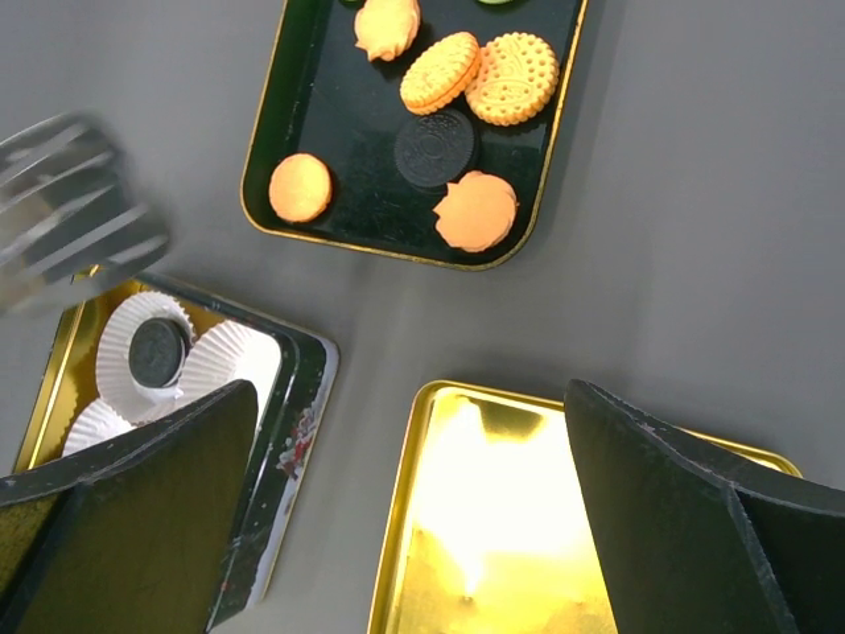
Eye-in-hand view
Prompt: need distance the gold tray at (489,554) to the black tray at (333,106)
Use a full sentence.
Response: In the real scene, the gold tray at (489,554) and the black tray at (333,106) are separated by 0.273 m, point to point.

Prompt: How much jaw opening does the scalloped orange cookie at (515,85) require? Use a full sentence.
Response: A gripper closing on the scalloped orange cookie at (515,85) needs an opening of about 0.041 m.

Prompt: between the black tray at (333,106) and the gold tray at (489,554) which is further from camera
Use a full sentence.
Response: As for the black tray at (333,106) and the gold tray at (489,554), the farther away is the black tray.

